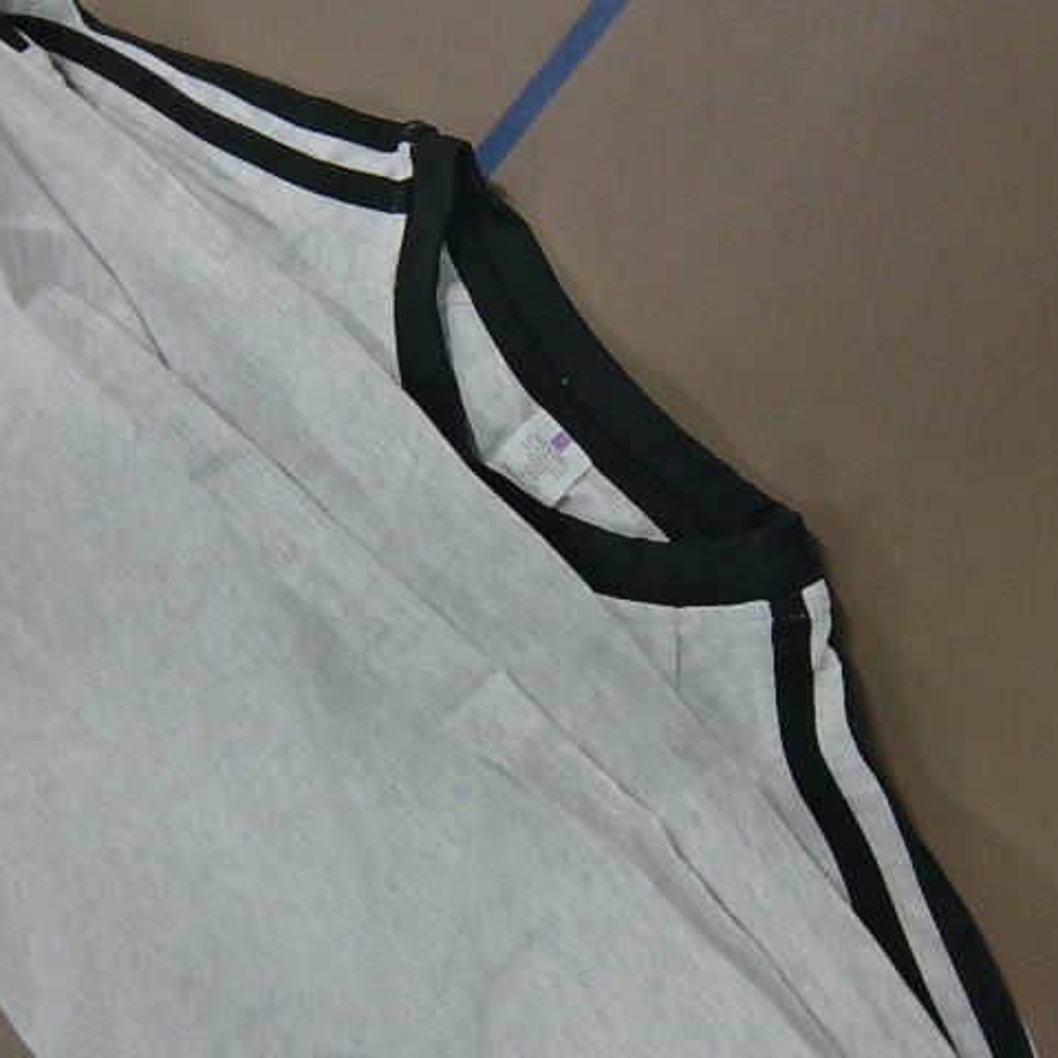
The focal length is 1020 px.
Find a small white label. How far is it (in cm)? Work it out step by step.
Location: (538, 457)
Edge pixels: (514, 433), (568, 488)
Apparent size = sqrt((568 - 514)**2 + (488 - 433)**2) = 77 px
Physical size ~ 2.6 cm
Distance from the camera = focal length * physical size / apparent size = 1020 * 2.6 / 77 = 34.4 cm
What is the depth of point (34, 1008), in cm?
43.1
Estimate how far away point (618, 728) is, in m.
0.322
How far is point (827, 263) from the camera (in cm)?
29.9
